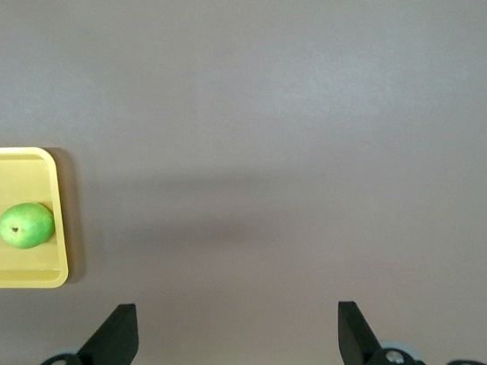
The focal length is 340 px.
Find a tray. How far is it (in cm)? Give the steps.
Location: (14, 176)
Edges: (22, 147), (22, 286)
Apparent size = 286 - 147 = 139 px
Real size ≈ 26.5 cm
Depth = focal length · real size / apparent size = 340 · 26.5 / 139 = 64.8 cm
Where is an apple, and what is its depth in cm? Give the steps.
Location: (26, 227)
Edges: (26, 203), (26, 248)
Apparent size = 248 - 203 = 45 px
Real size ≈ 7.9 cm
Depth = focal length · real size / apparent size = 340 · 7.9 / 45 = 59.7 cm
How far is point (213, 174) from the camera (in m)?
0.608
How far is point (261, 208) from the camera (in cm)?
61.3
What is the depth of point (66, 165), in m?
0.623
